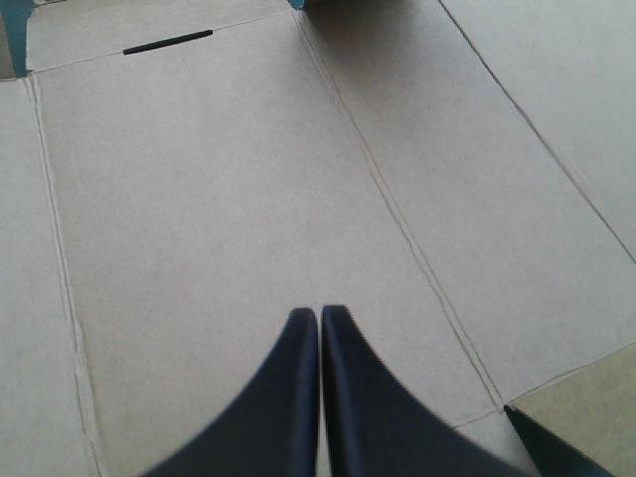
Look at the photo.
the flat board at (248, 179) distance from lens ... 31.6 cm
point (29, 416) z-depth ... 24.4 cm
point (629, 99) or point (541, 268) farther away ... point (629, 99)
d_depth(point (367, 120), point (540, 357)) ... 8.7 cm
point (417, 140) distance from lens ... 33.9 cm
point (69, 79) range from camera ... 35.9 cm
